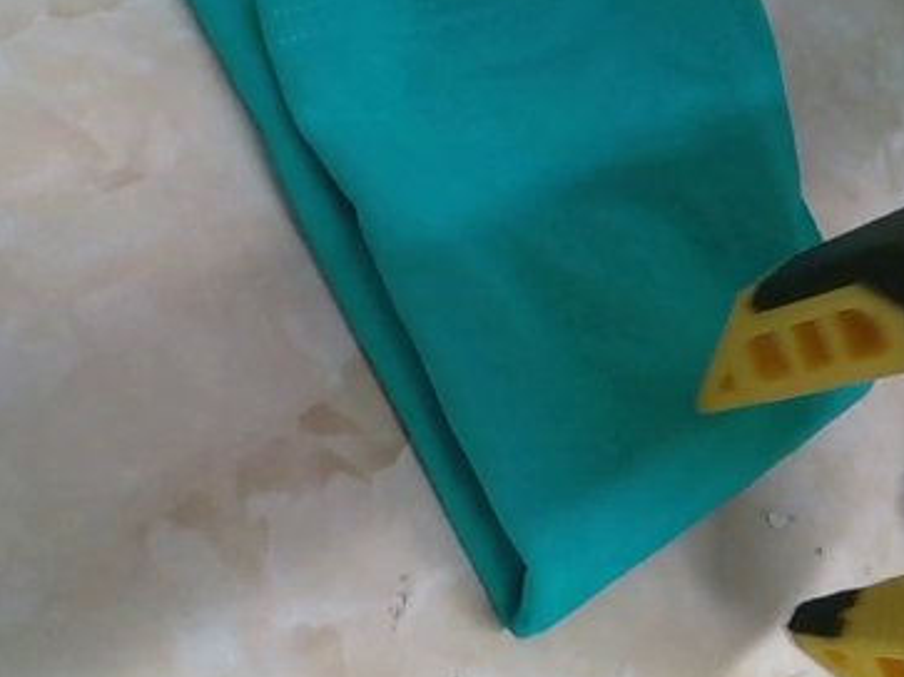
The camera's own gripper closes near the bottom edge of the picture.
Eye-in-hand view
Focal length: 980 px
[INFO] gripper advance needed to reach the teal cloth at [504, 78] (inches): 7.9
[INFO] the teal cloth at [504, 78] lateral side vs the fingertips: right
